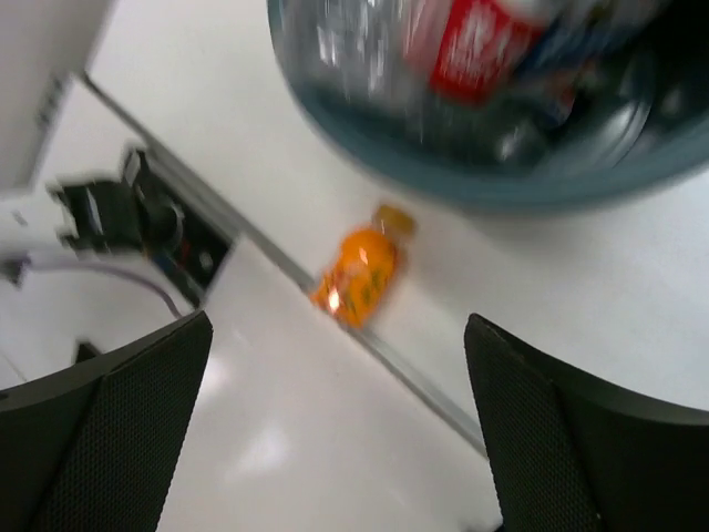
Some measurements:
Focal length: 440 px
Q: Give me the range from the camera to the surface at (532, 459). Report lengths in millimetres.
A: 94mm.
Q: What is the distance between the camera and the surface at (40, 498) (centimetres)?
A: 7.1cm.
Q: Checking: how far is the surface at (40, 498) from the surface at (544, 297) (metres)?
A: 0.381m.
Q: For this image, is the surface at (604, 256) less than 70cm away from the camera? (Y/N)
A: Y.
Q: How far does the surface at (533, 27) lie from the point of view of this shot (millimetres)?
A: 185mm.
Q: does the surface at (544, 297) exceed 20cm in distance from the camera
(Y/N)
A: Y.
